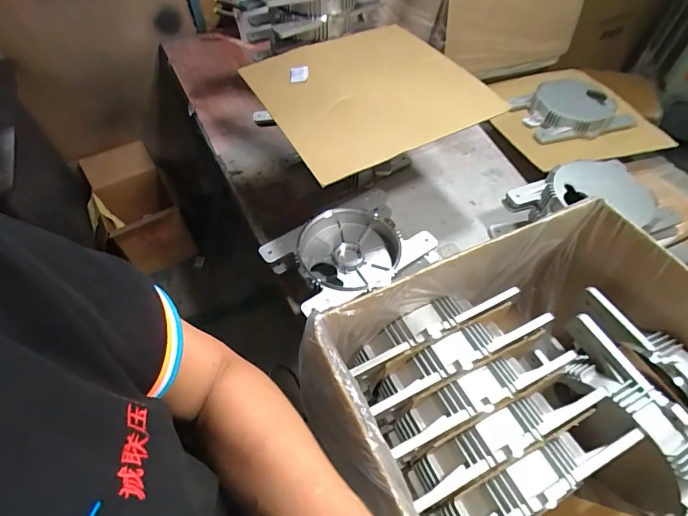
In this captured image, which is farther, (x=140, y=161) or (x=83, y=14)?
(x=140, y=161)

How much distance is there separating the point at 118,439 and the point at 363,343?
1.146 ft

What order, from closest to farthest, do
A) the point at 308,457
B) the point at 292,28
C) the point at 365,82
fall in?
the point at 308,457 < the point at 365,82 < the point at 292,28

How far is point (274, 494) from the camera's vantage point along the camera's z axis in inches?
10.18

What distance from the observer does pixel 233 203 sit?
1.758 metres

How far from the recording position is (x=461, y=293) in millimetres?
540

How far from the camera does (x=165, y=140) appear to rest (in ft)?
5.393

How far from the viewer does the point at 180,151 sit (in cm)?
167.0

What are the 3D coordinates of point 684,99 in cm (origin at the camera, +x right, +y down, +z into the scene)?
(157.1, -73.2, 181.4)

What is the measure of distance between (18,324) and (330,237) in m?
0.620

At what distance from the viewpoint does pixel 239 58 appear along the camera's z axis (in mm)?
1154

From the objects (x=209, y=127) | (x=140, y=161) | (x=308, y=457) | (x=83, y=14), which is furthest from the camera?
(x=140, y=161)

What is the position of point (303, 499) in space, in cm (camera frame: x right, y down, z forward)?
(-2.6, 15.4, 25.0)

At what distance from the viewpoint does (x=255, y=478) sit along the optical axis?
268 millimetres

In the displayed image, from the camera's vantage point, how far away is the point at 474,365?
46.5cm

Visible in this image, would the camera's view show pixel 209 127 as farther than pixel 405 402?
Yes

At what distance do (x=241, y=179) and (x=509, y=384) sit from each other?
0.701m

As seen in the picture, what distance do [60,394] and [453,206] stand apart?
2.737 feet

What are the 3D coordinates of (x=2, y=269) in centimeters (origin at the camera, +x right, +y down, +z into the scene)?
(-14.3, 0.5, 16.5)

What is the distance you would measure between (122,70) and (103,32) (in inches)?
4.34

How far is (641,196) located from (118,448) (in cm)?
87.6

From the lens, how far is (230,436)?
0.281 metres

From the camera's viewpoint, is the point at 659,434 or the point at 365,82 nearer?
the point at 659,434
